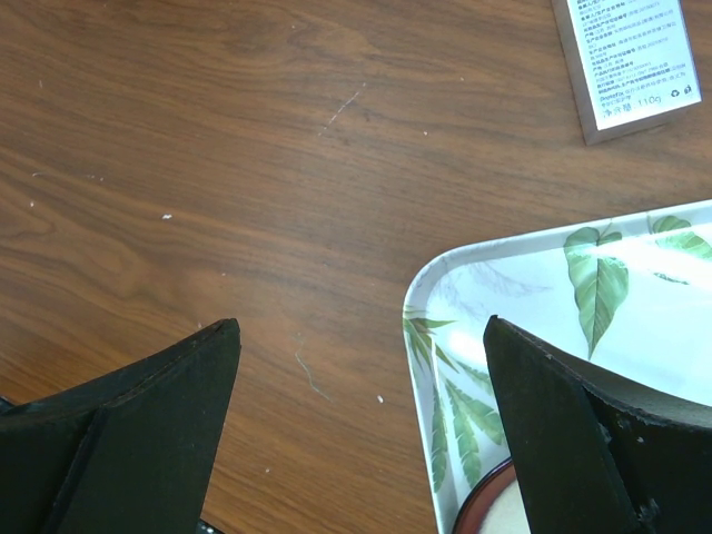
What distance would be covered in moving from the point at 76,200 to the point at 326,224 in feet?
0.764

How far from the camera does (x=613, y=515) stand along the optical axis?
0.073m

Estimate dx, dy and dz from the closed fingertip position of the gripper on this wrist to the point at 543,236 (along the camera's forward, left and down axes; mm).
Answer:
(87, -98, -38)

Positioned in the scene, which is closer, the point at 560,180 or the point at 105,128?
the point at 560,180

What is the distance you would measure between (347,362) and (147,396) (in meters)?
0.218

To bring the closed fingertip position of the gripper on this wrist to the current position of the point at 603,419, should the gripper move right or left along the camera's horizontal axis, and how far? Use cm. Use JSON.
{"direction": "right", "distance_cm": 4.2}

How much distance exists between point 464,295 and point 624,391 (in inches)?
7.28

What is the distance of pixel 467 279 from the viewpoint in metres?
0.265

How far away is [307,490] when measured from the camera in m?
0.318

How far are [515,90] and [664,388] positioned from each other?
0.606ft

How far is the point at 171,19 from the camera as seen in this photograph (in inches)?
12.69

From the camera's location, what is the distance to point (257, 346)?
1.055 ft

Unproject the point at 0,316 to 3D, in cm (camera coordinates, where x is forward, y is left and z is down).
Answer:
(41.1, 34.6, 4.0)

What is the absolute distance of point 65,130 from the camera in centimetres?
36.6

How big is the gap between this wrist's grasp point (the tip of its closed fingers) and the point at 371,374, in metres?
0.154

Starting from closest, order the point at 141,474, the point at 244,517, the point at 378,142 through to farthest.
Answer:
1. the point at 141,474
2. the point at 378,142
3. the point at 244,517

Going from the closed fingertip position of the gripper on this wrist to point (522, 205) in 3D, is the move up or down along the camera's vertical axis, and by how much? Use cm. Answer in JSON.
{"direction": "up", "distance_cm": 5.8}

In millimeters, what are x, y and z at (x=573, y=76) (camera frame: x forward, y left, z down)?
(233, -112, -106)

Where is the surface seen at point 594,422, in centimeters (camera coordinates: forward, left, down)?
(7.7, -4.1, 2.6)

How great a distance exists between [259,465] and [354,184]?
22.1 cm

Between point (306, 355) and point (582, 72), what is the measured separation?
0.236 m

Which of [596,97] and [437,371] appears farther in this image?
[437,371]

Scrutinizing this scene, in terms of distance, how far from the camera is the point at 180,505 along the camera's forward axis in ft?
0.336

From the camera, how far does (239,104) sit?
0.310m

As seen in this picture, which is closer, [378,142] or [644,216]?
[644,216]

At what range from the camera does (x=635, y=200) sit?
0.775 ft

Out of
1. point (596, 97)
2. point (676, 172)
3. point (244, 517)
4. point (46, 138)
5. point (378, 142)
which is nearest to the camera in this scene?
point (596, 97)
